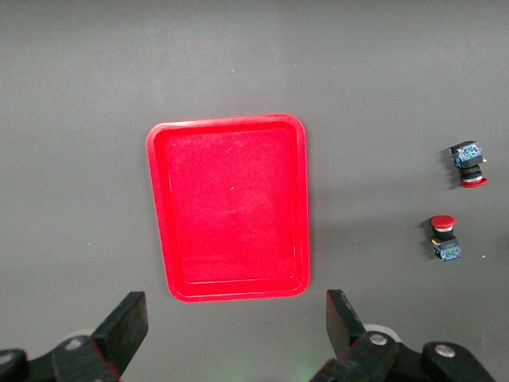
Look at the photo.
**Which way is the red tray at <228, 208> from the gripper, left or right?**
left

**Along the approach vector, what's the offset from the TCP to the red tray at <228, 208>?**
40.2 cm

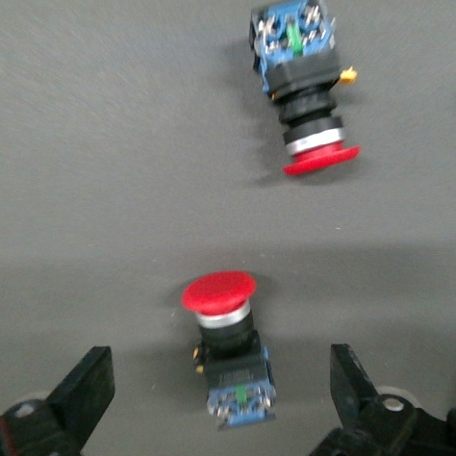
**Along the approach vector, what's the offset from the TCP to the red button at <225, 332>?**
2.6 cm

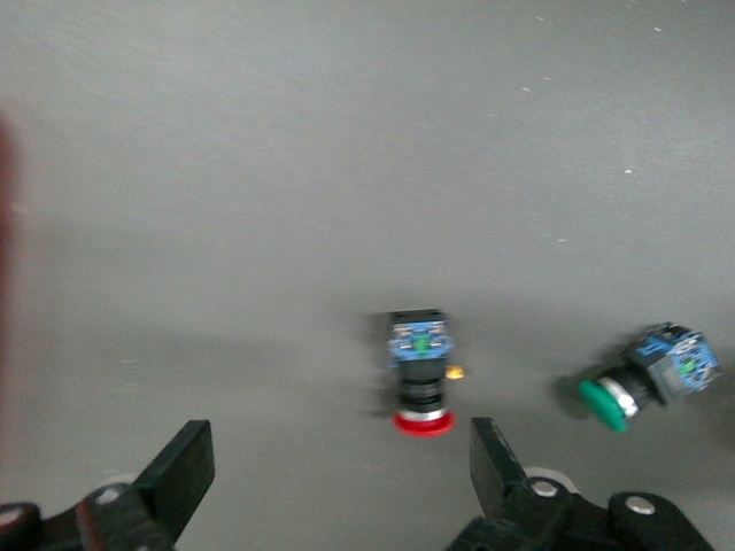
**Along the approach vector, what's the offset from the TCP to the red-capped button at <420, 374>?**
11.0 cm

